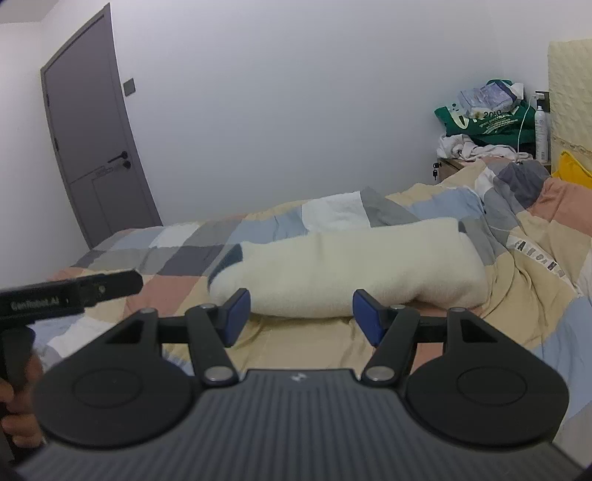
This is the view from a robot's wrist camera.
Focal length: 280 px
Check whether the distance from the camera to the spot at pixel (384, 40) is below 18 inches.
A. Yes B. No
B.
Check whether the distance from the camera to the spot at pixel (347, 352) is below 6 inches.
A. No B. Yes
A.
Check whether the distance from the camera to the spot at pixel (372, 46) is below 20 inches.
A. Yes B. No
B.
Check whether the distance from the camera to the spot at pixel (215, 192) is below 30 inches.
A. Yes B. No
B.
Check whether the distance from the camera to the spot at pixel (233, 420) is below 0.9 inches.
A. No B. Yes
A.
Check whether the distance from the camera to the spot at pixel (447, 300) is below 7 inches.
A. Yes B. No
B.
